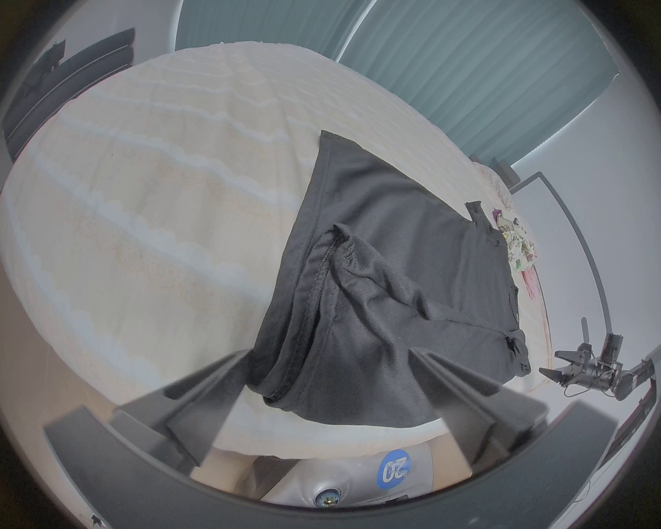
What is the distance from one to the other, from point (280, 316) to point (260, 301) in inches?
0.64

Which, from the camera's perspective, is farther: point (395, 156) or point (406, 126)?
point (406, 126)

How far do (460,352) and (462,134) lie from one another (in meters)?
1.889

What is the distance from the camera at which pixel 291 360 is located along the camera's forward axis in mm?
98

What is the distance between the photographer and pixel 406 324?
146mm

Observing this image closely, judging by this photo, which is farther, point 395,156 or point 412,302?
point 395,156

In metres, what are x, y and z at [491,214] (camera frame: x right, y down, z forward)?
(0.643, -0.199, 0.545)

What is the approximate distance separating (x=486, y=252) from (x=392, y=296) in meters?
0.354

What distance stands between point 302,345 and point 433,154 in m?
0.620

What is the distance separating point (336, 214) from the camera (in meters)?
0.156

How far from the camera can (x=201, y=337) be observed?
8.6 centimetres

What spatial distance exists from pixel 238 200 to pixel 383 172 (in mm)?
186

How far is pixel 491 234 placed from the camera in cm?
39.2

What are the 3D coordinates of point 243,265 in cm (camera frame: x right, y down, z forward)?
(-5.7, 0.1, 11.3)

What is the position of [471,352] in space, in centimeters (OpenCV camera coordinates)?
(18.2, 11.3, 17.8)

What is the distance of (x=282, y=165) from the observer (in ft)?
0.528

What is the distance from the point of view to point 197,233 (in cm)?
10.5

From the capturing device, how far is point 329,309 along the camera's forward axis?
121mm

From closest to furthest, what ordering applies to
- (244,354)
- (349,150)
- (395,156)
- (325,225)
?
(244,354) → (325,225) → (349,150) → (395,156)

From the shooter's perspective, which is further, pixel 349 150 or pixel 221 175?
pixel 349 150

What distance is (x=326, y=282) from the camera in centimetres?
12.8

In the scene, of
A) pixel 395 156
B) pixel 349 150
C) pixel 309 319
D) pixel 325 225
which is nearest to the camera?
pixel 309 319

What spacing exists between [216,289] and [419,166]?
42.5cm
